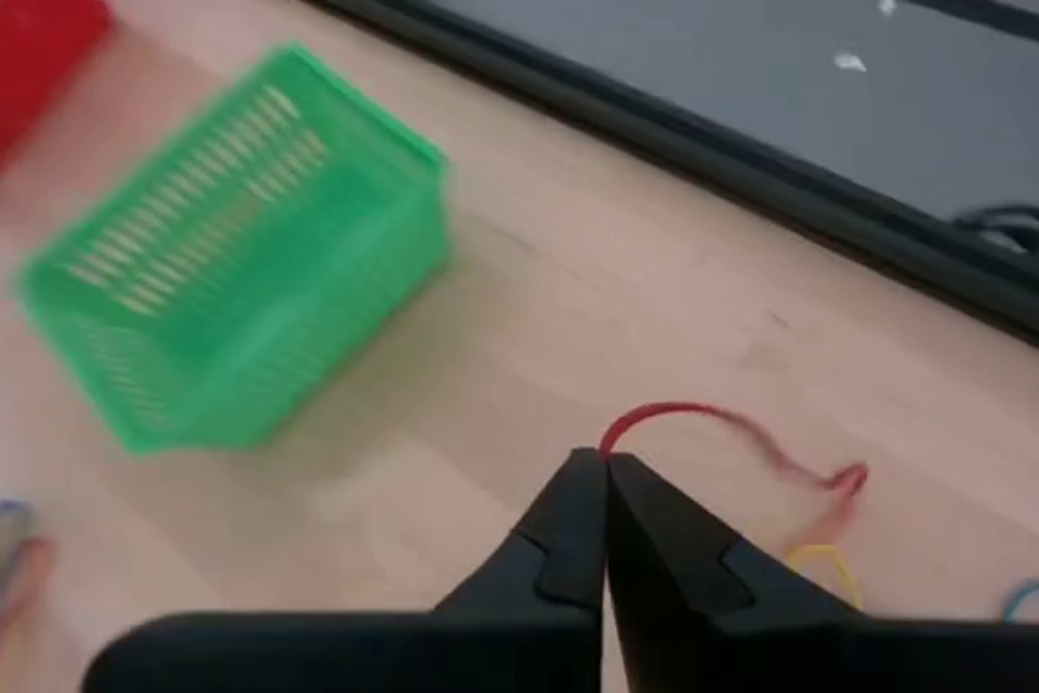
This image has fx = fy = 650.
Measured across, the green basket comes to 150 mm.
Along the camera's viewing axis, the green basket is 308 mm out.
